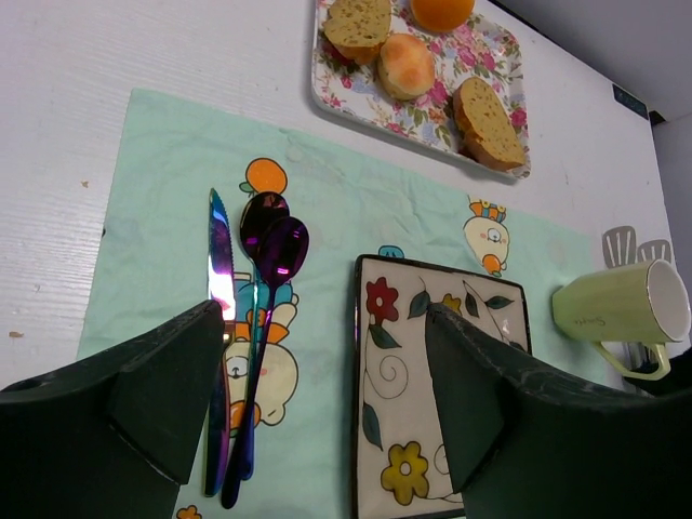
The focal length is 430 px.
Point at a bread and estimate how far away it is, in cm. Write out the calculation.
Pixel: (489, 123)
Edge pixels: (462, 85), (505, 171)
Apparent span = √((505 − 462)² + (171 − 85)²) = 96 px
Actual span ≈ 10.5 cm
Depth = focal length × actual span / apparent span = 430 × 10.5 / 96 = 47.0 cm
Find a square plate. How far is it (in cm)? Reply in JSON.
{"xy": [439, 265], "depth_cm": 39.9}
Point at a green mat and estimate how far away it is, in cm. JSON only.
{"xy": [162, 162], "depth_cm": 31.3}
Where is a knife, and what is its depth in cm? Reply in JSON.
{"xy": [220, 271], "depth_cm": 31.6}
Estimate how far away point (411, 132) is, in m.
0.44
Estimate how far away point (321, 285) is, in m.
0.35
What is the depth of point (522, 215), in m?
0.51
